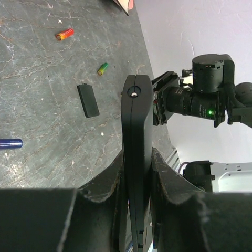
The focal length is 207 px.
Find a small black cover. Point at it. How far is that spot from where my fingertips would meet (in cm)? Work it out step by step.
Where the fingertips would meet: at (139, 153), depth ≈ 14.9 cm
Small black cover: at (88, 99), depth ≈ 35.6 cm
Ahead = object depth - fingertip depth = 35.6 - 14.9 = 20.7 cm
Right of the fingertips ≈ -9.2 cm
Down from the fingertips ≈ -6.5 cm
Total distance = √(ahead² + right² + down²) = √(20.7² + (-9.2)² + (-6.5)²) = 23.6 cm
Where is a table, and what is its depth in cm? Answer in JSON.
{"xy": [18, 94], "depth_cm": 23.7}
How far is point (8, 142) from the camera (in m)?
0.205
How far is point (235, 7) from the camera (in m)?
0.718
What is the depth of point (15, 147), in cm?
21.3
